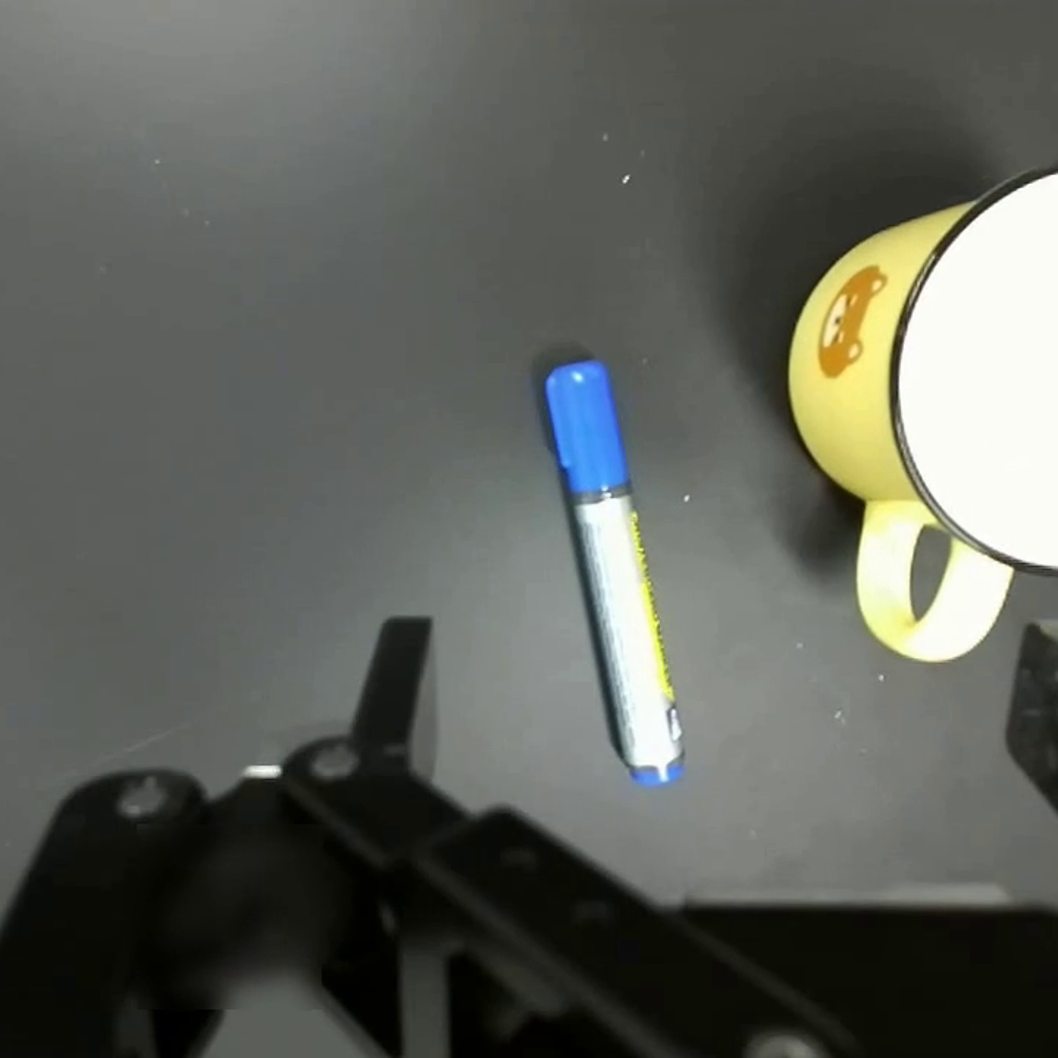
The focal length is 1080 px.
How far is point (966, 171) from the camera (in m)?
0.325
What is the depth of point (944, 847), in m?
0.361
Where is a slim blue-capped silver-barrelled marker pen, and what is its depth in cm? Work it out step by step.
Location: (619, 573)
Edges: (571, 364), (656, 784)
Size in the image = sqrt((656 - 571)**2 + (784 - 364)**2) = 429 px
Physical size ~ 13.0 cm
Depth = focal length * physical size / size in the image = 1080 * 13.0 / 429 = 32.7 cm
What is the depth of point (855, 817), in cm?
35.5
